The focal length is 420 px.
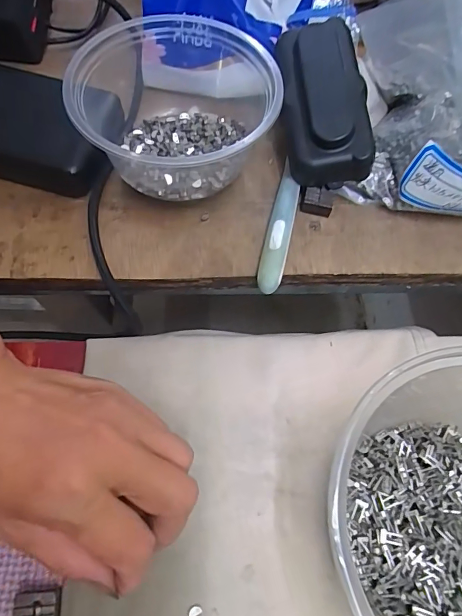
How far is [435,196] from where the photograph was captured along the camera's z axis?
0.787 feet

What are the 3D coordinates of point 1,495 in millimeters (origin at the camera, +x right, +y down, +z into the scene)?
(-86, 70, 158)

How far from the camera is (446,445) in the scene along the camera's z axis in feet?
0.745

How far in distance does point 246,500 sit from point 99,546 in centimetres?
8.2

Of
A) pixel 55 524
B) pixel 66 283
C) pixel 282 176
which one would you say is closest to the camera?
pixel 55 524

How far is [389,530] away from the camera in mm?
200

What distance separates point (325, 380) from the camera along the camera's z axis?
0.252 meters

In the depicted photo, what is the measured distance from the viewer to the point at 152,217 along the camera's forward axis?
0.260 metres

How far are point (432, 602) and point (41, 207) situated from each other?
293mm

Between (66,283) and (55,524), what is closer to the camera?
(55,524)

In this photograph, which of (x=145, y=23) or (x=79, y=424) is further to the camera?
(x=145, y=23)

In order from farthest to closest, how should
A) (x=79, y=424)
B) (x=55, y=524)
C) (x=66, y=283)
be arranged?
(x=66, y=283), (x=79, y=424), (x=55, y=524)

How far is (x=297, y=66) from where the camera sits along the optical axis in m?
0.257

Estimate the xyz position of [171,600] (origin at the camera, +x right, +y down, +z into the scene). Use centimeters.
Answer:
(-2.8, 13.7, 19.7)

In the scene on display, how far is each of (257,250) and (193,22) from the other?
0.459 feet

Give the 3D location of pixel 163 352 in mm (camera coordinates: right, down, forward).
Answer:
(-41, 27, 257)

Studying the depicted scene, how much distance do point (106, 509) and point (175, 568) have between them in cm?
6.6

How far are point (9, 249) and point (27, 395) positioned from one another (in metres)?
0.105

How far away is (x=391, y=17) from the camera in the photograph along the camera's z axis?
0.824 feet

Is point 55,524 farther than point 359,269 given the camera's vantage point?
No

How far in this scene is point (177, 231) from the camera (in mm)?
256

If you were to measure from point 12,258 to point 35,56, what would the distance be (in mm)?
166

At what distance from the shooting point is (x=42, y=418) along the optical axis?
173 millimetres
